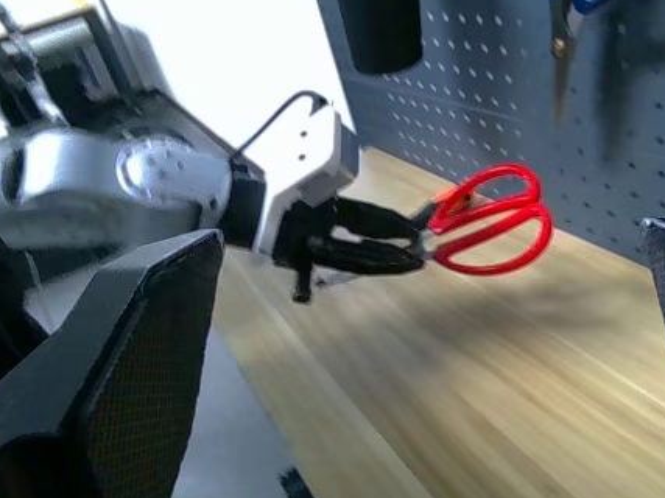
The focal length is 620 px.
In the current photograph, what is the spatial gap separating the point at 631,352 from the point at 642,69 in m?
0.181

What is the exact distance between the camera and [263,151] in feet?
1.285

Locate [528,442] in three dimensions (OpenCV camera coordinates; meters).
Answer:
(0.116, 0.114, 0.358)

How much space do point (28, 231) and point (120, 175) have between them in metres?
0.061

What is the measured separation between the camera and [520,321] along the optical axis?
44.7 cm

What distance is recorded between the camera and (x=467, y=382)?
16.36 inches

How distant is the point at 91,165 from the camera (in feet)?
1.160

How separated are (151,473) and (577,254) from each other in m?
0.468

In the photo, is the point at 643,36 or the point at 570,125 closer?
the point at 643,36

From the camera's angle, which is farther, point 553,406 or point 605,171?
point 605,171

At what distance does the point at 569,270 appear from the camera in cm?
47.5

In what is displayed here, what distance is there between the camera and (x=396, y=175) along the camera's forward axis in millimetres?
717

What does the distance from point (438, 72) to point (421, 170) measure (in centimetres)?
15.9

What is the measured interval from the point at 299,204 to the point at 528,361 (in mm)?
187

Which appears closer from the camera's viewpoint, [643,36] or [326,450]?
[643,36]

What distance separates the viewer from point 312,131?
0.369m

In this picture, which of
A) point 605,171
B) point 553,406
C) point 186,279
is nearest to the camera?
point 186,279

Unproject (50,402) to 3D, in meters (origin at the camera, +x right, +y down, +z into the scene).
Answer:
(-0.028, 0.015, 0.063)

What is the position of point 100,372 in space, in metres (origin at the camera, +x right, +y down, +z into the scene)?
(-0.024, 0.013, 0.067)

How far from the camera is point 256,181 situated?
38.1 centimetres

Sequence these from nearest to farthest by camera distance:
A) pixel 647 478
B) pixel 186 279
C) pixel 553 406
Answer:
pixel 186 279, pixel 647 478, pixel 553 406

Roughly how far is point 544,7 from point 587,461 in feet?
0.968

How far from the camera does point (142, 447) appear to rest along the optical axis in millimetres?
73
